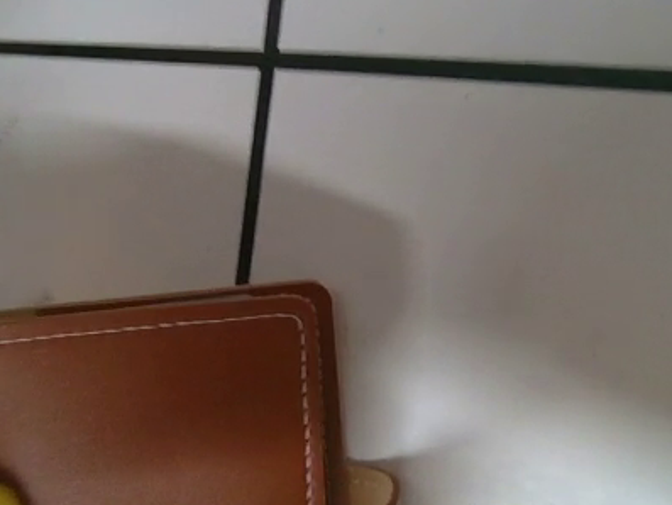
the surface at x=154, y=31 / the surface at x=596, y=344 distance: 11.9 cm
camera depth of the surface at x=638, y=153: 11.9 cm
the surface at x=154, y=485 vs the surface at x=290, y=110 nearer: the surface at x=154, y=485
camera-to-surface at x=154, y=31 distance: 15.9 cm
the surface at x=484, y=322 depth (from camera): 13.1 cm
the surface at x=508, y=70 range from camera: 12.7 cm
